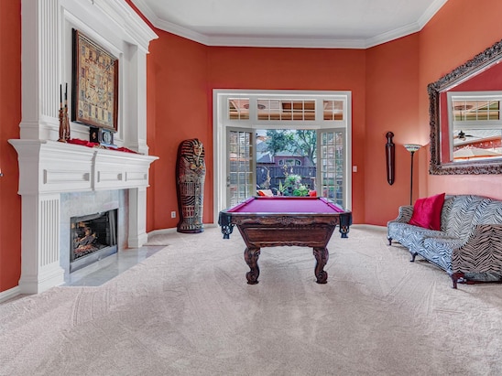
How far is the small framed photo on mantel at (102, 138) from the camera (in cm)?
386.9
